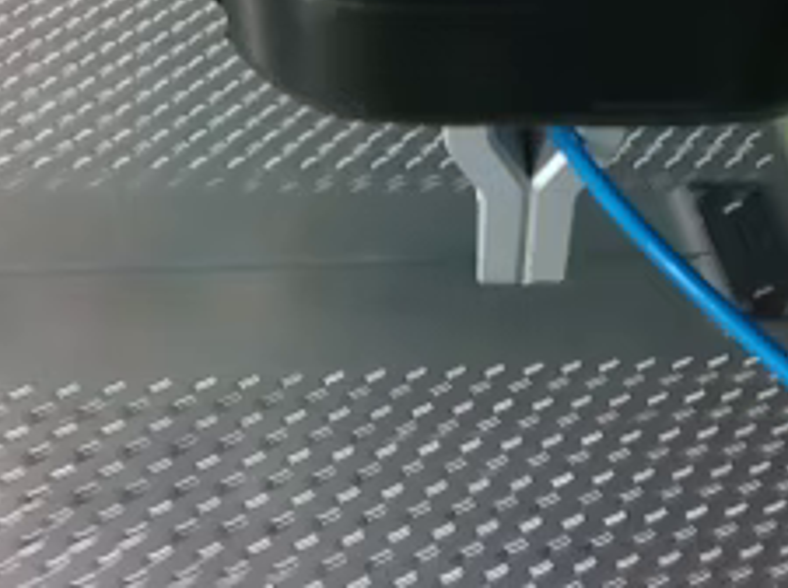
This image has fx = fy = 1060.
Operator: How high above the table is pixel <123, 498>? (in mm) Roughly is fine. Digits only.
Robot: 0
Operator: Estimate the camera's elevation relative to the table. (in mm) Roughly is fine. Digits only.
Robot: 443
